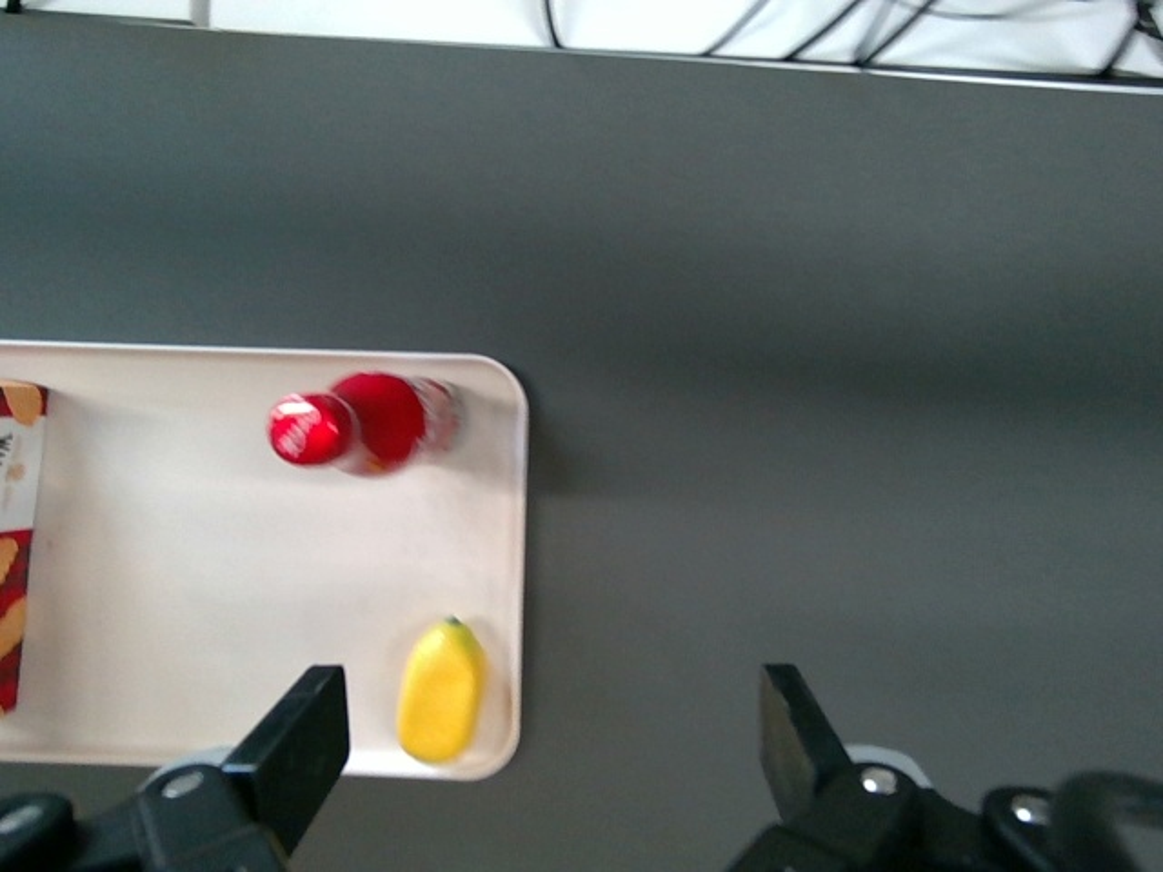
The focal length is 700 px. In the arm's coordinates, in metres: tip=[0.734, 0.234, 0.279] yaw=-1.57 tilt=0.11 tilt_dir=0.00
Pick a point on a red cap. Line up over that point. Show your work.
Red cap: pixel (313, 426)
Spot straight below the gripper: (577, 511)
Error right in the image ~ -0.093 m
Error up in the image ~ 0.057 m
Image right, in the arm's axes = (cos(yaw), sin(yaw)) = (cos(-1.57), sin(-1.57)) = (0.001, -1.000)
Image up, in the arm's axes = (-sin(yaw), cos(yaw)) = (1.000, 0.001)
Move = error right * image right + error up * image up = -0.093 * (0.001, -1.000) + 0.057 * (1.000, 0.001) = (0.057, 0.093) m
New position = tip + move = (0.734, 0.234) + (0.057, 0.093) = (0.791, 0.327) m
Distance to move = sqrt(0.057**2 + 0.093**2) = 0.109 m
Lined up already (within 0.02 m)? 0.109 >= 0.02, so no
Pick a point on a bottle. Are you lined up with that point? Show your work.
Bottle: pixel (377, 422)
Spot straight below the gripper: (577, 511)
Error right in the image ~ -0.082 m
Error up in the image ~ 0.058 m
Image right, in the arm's axes = (cos(yaw), sin(yaw)) = (cos(-1.57), sin(-1.57)) = (0.001, -1.000)
Image up, in the arm's axes = (-sin(yaw), cos(yaw)) = (1.000, 0.001)
Move = error right * image right + error up * image up = -0.082 * (0.001, -1.000) + 0.058 * (1.000, 0.001) = (0.058, 0.082) m
New position = tip + move = (0.734, 0.234) + (0.058, 0.082) = (0.792, 0.316) m
Distance to move = sqrt(0.058**2 + 0.082**2) = 0.100 m
Lined up (within 0.02 m)? 0.100 >= 0.02, so no
